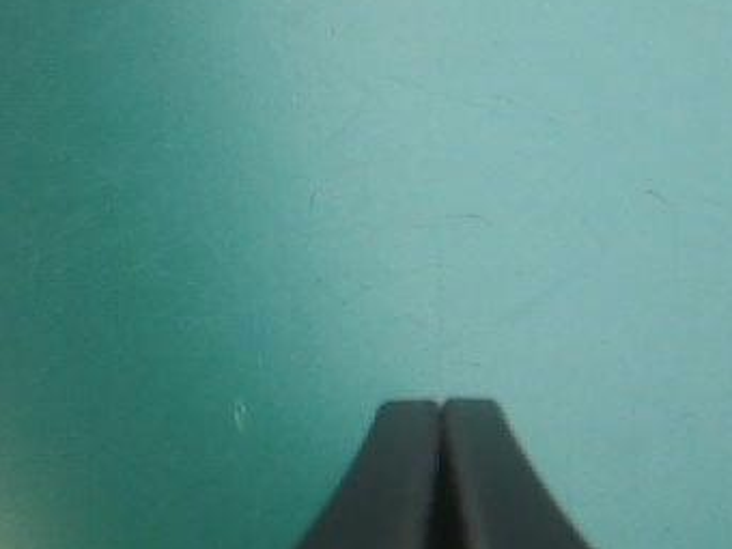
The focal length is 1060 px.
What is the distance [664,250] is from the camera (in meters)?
0.336

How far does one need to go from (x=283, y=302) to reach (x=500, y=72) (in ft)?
0.340

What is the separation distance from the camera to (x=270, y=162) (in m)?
0.342

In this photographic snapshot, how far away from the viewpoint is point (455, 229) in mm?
336

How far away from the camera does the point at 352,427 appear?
0.327 meters

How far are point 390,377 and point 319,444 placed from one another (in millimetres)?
29

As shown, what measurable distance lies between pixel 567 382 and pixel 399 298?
58mm

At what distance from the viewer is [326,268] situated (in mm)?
335

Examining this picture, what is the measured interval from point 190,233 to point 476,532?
10.20 inches

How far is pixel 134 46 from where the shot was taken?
1.144 feet

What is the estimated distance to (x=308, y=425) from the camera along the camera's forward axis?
32.7 cm

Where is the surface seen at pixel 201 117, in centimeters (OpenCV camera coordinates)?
(-5.3, -5.1, 34.4)

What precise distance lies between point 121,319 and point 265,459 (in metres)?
0.061

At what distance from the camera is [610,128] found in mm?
343

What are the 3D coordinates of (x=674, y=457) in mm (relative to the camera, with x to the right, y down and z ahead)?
(94, 56, 325)

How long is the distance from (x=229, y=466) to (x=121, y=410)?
3.6 centimetres

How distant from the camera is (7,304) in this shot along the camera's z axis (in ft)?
1.096

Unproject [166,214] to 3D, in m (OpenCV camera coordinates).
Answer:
(-0.062, -0.019, 0.339)
